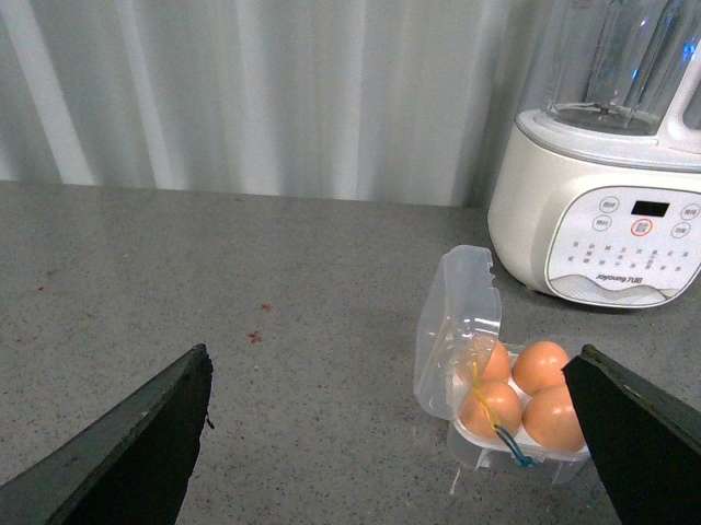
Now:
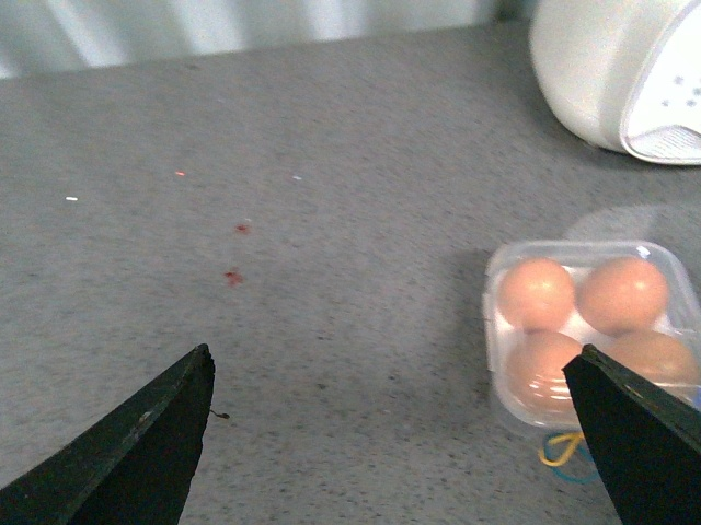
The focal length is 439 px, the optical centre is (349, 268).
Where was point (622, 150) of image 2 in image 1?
[549, 291]
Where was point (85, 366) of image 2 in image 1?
[124, 383]
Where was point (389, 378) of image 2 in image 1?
[371, 419]
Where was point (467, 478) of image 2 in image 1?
[427, 494]
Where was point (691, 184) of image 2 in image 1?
[599, 322]
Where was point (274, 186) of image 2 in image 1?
[293, 283]
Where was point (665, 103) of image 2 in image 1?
[570, 258]
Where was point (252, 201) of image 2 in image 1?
[275, 291]
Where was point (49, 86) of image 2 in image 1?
[124, 195]
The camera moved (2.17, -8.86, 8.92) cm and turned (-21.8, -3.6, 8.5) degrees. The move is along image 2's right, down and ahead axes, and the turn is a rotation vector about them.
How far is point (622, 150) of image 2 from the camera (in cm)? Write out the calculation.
Same point in image 1: (549, 291)
Lens distortion: small
Corrected for the turn = (549, 291) rotated by (21.8, 3.6, -8.5) degrees = (587, 81)
Shift in y = 81 - 150 = -69 px
Pixels from centre = 81 - 268 = -187 px
Depth = (focal length * move down - pixels from centre * move ahead) / shift = (439 * (-8.86) - (-187) * 8.92) / (-69) = (-3889.54 - (-1668.04)) / (-69) = -2221.5 / (-69) = 32.2 cm
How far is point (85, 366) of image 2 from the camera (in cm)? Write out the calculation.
Same point in image 1: (124, 383)
Lens distortion: small
Corrected for the turn = (124, 383) rotated by (21.8, 3.6, -8.5) degrees = (171, 241)
Shift in y = 241 - 366 = -125 px
Pixels from centre = 241 - 268 = -27 px
Depth = (focal length * move down - pixels from centre * move ahead) / shift = (439 * (-8.86) - (-27) * 8.92) / (-125) = (-3889.54 - (-240.84)) / (-125) = -3648.7 / (-125) = 29.2 cm
